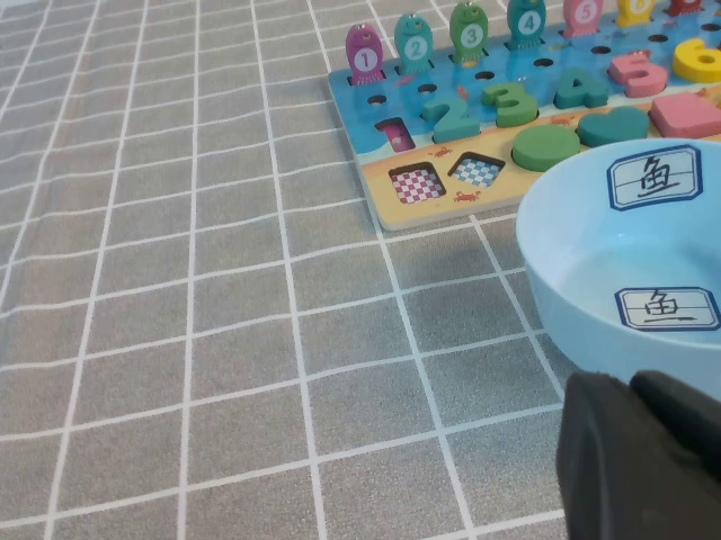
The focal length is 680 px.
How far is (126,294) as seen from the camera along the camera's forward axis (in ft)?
1.091

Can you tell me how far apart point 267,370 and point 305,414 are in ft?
0.098

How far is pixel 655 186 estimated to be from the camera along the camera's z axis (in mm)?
297

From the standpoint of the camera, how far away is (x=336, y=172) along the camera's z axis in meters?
0.387

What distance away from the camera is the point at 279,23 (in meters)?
0.558

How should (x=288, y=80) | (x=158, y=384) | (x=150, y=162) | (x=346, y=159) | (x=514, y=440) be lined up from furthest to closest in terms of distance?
1. (x=288, y=80)
2. (x=150, y=162)
3. (x=346, y=159)
4. (x=158, y=384)
5. (x=514, y=440)

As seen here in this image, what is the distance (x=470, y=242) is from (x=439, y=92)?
14.1cm

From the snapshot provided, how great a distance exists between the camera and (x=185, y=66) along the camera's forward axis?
0.520 metres

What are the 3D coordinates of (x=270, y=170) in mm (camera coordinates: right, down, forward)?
(-53, -62, 397)

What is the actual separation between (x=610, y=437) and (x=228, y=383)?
0.698 ft

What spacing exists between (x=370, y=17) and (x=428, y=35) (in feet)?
0.401

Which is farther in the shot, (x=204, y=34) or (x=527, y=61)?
(x=204, y=34)

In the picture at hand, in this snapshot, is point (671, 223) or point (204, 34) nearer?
point (671, 223)

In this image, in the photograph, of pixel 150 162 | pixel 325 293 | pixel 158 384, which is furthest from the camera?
pixel 150 162

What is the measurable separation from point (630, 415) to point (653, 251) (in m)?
0.230

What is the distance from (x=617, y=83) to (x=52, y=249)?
1.093ft

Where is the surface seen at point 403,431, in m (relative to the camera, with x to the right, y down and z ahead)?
(0.016, 0.057, 0.253)

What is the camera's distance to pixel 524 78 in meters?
0.426

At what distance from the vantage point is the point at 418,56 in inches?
17.59

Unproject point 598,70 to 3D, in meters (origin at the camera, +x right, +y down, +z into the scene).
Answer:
(0.145, -0.127, 0.422)

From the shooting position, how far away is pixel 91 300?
1.088 feet

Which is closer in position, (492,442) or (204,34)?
(492,442)

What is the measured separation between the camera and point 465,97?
0.419m
